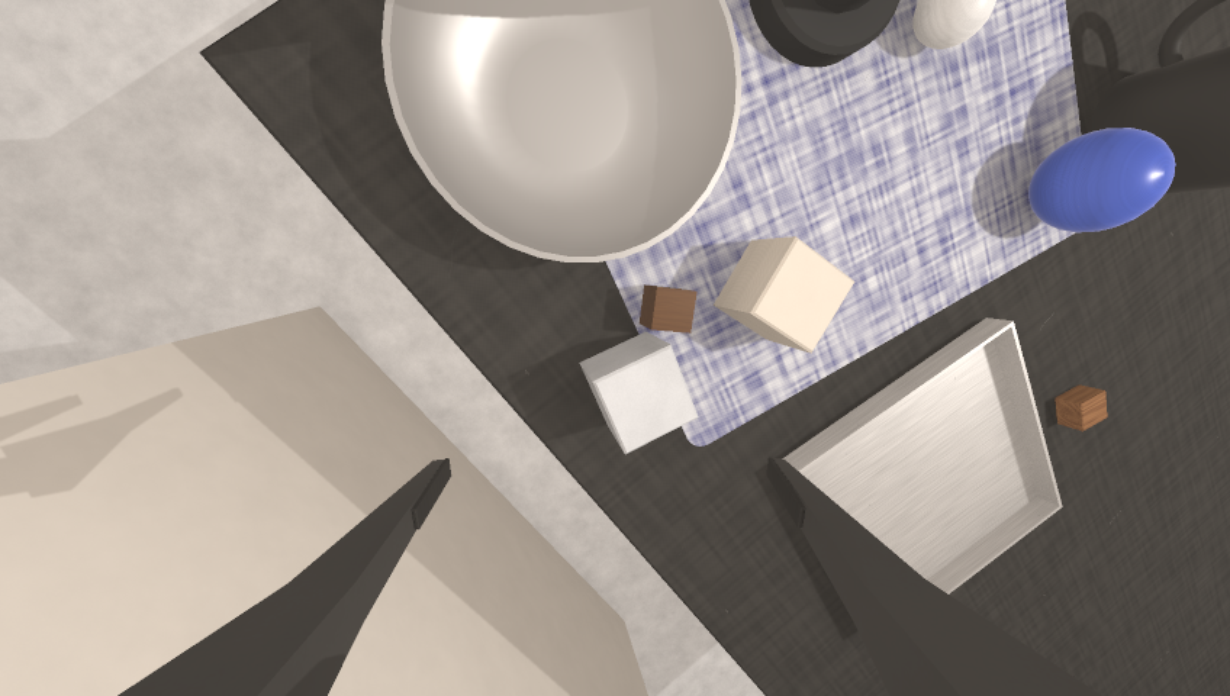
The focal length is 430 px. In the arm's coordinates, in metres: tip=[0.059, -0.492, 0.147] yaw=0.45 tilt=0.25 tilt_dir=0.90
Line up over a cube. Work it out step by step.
Cube: at (640, 390)
Where the gripper would land: (566, 378)
Offset right in the image ≈ 0.033 m
Offset up in the image ≈ 0.003 m
Image right, in the arm's axes = (cos(yaw), sin(yaw)) = (cos(0.45), sin(0.45)) = (0.900, 0.435)
Image up, in the arm's axes = (-sin(yaw), cos(yaw)) = (-0.435, 0.900)
Move = offset right * image right + offset up * image up = 0.033 * (0.900, 0.435) + 0.003 * (-0.435, 0.900) = (0.028, 0.017) m
Target = tip + move = (0.059, -0.492) + (0.028, 0.017) = (0.087, -0.475) m
Length of the move = sqrt(0.028^2 + 0.017^2) = 0.033 m
Lined up to begin with (within 0.02 m)? 0.033 >= 0.02, so no
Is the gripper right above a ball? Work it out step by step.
Ball: at (949, 21)
Where the gripper would land: (566, 378)
Offset right in the image ≈ 0.215 m
Offset up in the image ≈ 0.202 m
Image right, in the arm's axes = (cos(yaw), sin(yaw)) = (cos(0.45), sin(0.45)) = (0.900, 0.435)
Image up, in the arm's axes = (-sin(yaw), cos(yaw)) = (-0.435, 0.900)
Move = offset right * image right + offset up * image up = 0.215 * (0.900, 0.435) + 0.202 * (-0.435, 0.900) = (0.106, 0.275) m
Target = tip + move = (0.059, -0.492) + (0.106, 0.275) = (0.165, -0.217) m
Length of the move = sqrt(0.106^2 + 0.275^2) = 0.295 m
Lined up (within 0.02 m)? 0.295 >= 0.02, so no
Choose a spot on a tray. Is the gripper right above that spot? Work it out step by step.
Tray: at (943, 458)
Where the gripper would land: (566, 378)
Offset right in the image ≈ 0.299 m
Offset up in the image ≈ -0.084 m
Image right, in the arm's axes = (cos(yaw), sin(yaw)) = (cos(0.45), sin(0.45)) = (0.900, 0.435)
Image up, in the arm's axes = (-sin(yaw), cos(yaw)) = (-0.435, 0.900)
Move = offset right * image right + offset up * image up = 0.299 * (0.900, 0.435) + (-0.084) * (-0.435, 0.900) = (0.306, 0.054) m
Target = tip + move = (0.059, -0.492) + (0.306, 0.054) = (0.365, -0.438) m
Length of the move = sqrt(0.306^2 + 0.054^2) = 0.311 m
Lined up (within 0.02 m)? 0.311 >= 0.02, so no
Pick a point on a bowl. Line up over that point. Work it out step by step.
Bowl: at (566, 115)
Where the gripper would land: (566, 378)
Offset right in the image ≈ 0.002 m
Offset up in the image ≈ 0.144 m
Image right, in the arm's axes = (cos(yaw), sin(yaw)) = (cos(0.45), sin(0.45)) = (0.900, 0.435)
Image up, in the arm's axes = (-sin(yaw), cos(yaw)) = (-0.435, 0.900)
Move = offset right * image right + offset up * image up = 0.002 * (0.900, 0.435) + 0.144 * (-0.435, 0.900) = (-0.061, 0.130) m
Target = tip + move = (0.059, -0.492) + (-0.061, 0.130) = (-0.002, -0.362) m
Length of the move = sqrt((-0.061)^2 + 0.130^2) = 0.144 m
Lined up to begin with (within 0.02 m)? 0.144 >= 0.02, so no
